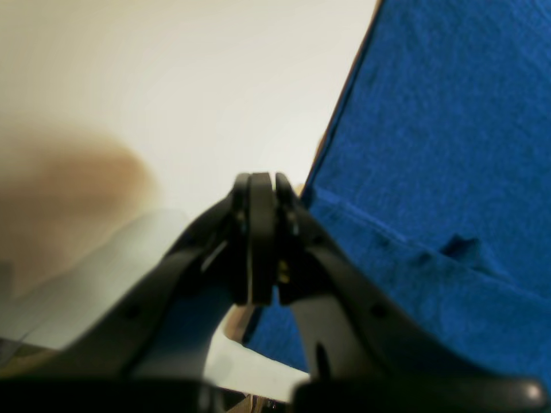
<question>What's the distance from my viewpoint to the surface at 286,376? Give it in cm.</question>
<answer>17.9 cm</answer>
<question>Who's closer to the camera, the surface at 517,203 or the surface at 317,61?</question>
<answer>the surface at 317,61</answer>
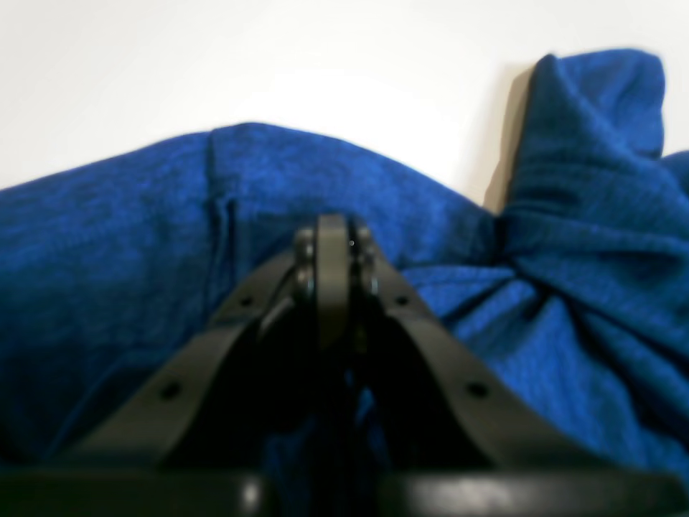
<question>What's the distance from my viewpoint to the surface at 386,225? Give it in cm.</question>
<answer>13.2 cm</answer>
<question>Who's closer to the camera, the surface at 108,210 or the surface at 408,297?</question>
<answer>the surface at 408,297</answer>
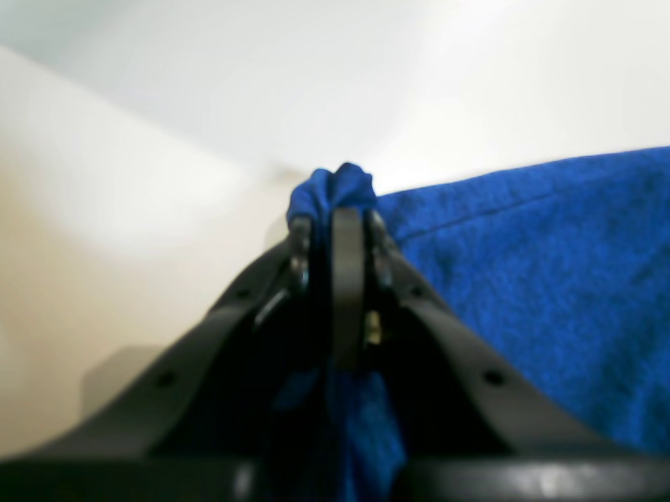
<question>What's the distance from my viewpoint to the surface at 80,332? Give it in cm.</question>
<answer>12.1 cm</answer>
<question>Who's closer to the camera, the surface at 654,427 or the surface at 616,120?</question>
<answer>the surface at 654,427</answer>
